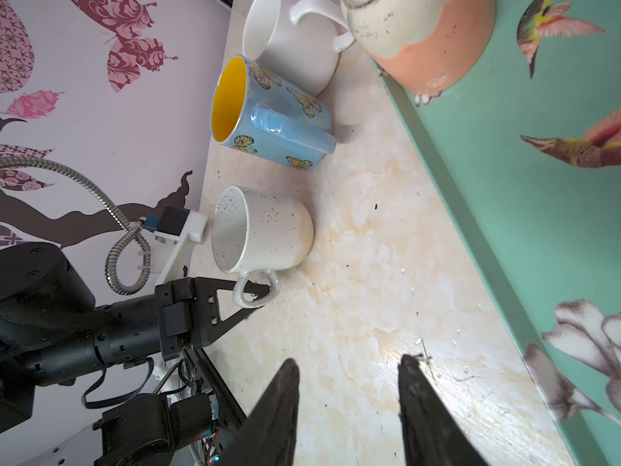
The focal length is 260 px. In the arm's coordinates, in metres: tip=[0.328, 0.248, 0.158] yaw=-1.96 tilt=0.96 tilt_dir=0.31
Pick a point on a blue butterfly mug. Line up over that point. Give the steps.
Blue butterfly mug: at (274, 117)
Where the gripper would land: (472, 322)
Error right in the image ≈ -0.118 m
Error up in the image ≈ 0.164 m
Image right, in the arm's axes = (cos(yaw), sin(yaw)) = (cos(-1.96), sin(-1.96)) = (-0.379, -0.925)
Image up, in the arm's axes = (-sin(yaw), cos(yaw)) = (0.925, -0.379)
Move = error right × image right + error up × image up = -0.118 × (-0.379, -0.925) + 0.164 × (0.925, -0.379) = (0.196, 0.047) m
New position = tip + move = (0.328, 0.248) + (0.196, 0.047) = (0.524, 0.295) m
Distance to move = √(0.196² + 0.047²) = 0.202 m
Lined up to begin with (within 0.02 m)? 0.202 ≥ 0.02, so no
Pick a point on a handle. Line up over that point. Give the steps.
Handle: at (256, 288)
Where the gripper would land: (472, 322)
Error right in the image ≈ -0.220 m
Error up in the image ≈ 0.022 m
Image right, in the arm's axes = (cos(yaw), sin(yaw)) = (cos(-1.96), sin(-1.96)) = (-0.379, -0.925)
Image up, in the arm's axes = (-sin(yaw), cos(yaw)) = (0.925, -0.379)
Move = error right × image right + error up × image up = -0.220 × (-0.379, -0.925) + 0.022 × (0.925, -0.379) = (0.104, 0.195) m
New position = tip + move = (0.328, 0.248) + (0.104, 0.195) = (0.432, 0.443) m
Distance to move = √(0.104² + 0.195²) = 0.221 m
Lined up to begin with (within 0.02 m)? 0.221 ≥ 0.02, so no
